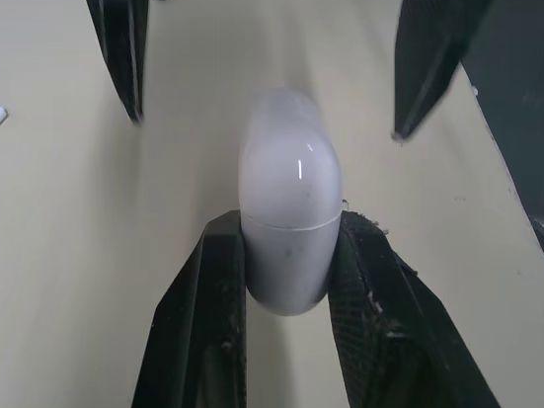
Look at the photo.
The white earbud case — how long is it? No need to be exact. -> It comes to about 5cm.
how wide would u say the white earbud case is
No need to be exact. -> 2cm, roughly.
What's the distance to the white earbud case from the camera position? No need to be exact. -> 7cm, roughly.
